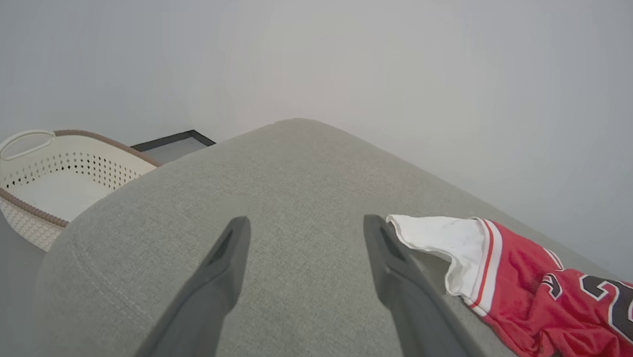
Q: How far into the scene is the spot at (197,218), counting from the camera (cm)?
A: 27.1
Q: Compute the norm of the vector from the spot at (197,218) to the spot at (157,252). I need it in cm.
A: 4.7
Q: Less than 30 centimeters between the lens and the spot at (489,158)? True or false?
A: False.
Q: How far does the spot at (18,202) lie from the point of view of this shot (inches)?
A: 14.6
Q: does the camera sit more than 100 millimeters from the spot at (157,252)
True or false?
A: True.
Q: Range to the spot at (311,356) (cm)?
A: 21.3
